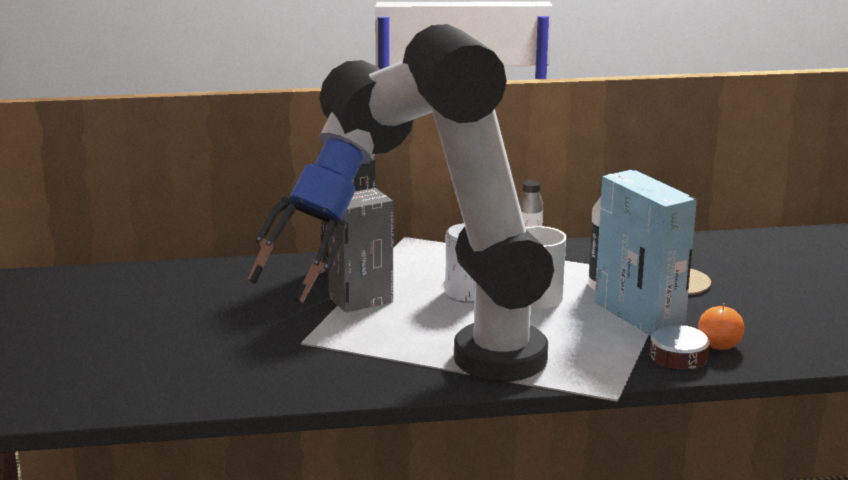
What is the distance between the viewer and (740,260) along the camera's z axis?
236.7 cm

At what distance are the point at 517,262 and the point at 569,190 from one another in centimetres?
71.3

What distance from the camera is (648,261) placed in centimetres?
206.0

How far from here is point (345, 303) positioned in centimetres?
215.3

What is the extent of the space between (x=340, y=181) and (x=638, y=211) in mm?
474

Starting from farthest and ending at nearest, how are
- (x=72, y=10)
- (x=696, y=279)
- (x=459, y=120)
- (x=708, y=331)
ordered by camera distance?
(x=72, y=10), (x=696, y=279), (x=708, y=331), (x=459, y=120)

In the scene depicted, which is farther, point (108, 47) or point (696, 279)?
point (108, 47)

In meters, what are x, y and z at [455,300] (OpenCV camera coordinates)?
(0.050, 0.097, 2.201)

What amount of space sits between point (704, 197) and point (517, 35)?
2.725ft

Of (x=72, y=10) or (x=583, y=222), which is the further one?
(x=72, y=10)

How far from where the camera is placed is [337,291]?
217.2 centimetres

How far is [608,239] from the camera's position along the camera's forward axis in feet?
7.006

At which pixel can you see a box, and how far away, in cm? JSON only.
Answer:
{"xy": [644, 251], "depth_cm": 206.4}

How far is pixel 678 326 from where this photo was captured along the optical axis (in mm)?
2053

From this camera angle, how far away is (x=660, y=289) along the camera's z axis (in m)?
2.055

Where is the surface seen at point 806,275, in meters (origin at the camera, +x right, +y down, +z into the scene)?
(0.643, 0.060, 2.311)

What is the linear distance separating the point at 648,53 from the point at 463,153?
3.527 meters

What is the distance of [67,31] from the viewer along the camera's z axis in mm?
5077
